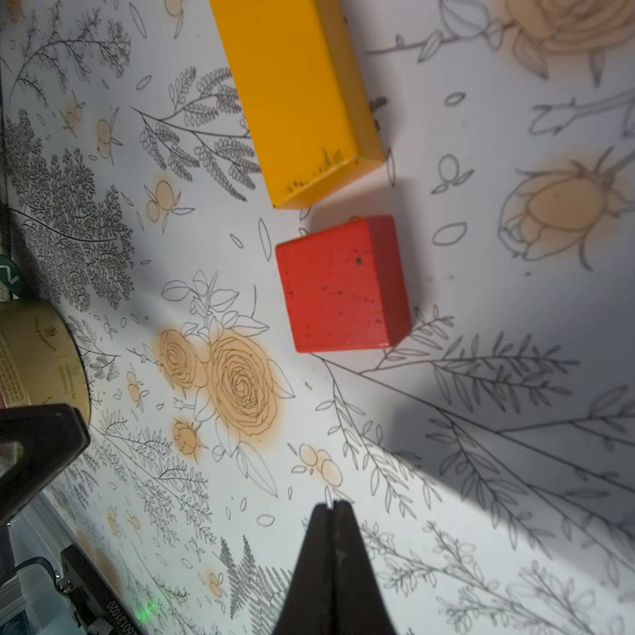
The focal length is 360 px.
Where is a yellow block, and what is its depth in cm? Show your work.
Location: (289, 51)
Opposite edges: (243, 108), (359, 73)
Size in the image = √((359 - 243)² + (108 - 73)²) = 121 px
Real size ≈ 3.1 cm
Distance from the camera = focal length · real size / size in the image = 360 · 3.1 / 121 = 9.2 cm
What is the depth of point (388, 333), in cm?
8.8
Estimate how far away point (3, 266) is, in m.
0.247
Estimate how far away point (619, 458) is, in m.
0.079
